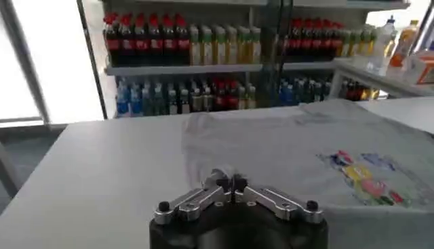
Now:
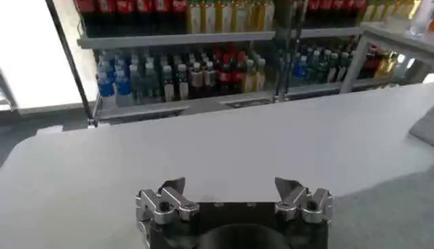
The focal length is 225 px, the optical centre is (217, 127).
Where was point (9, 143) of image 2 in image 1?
[39, 151]
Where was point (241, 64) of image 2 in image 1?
[234, 90]
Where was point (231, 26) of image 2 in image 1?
[225, 59]
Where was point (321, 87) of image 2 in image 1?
hidden
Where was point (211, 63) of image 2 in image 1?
[208, 89]
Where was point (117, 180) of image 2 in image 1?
[122, 143]
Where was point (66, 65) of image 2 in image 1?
[92, 89]
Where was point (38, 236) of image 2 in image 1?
[79, 162]
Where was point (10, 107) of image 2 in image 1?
[43, 123]
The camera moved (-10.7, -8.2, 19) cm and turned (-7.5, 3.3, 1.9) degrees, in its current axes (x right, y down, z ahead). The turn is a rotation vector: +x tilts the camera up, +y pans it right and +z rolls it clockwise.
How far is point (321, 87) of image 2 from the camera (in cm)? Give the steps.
In image 1: hidden, so can't triangulate
Estimated depth ~ 135.6 cm
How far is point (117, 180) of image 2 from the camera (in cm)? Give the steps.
In image 1: (122, 143)
Lens distortion: small
Without the rotation = (122, 143) rotated by (7.5, -3.3, -1.9) degrees = (107, 117)
Parallax in y = 117 - 180 = -63 px
Pixels from centre = 117 - 127 = -10 px
Depth = (focal length * move down - pixels from centre * move ahead) / parallax = (225 * (-8.2) - (-10) * 19) / (-63) = (-1845 - (-190)) / (-63) = -1655 / (-63) = 26.3 cm
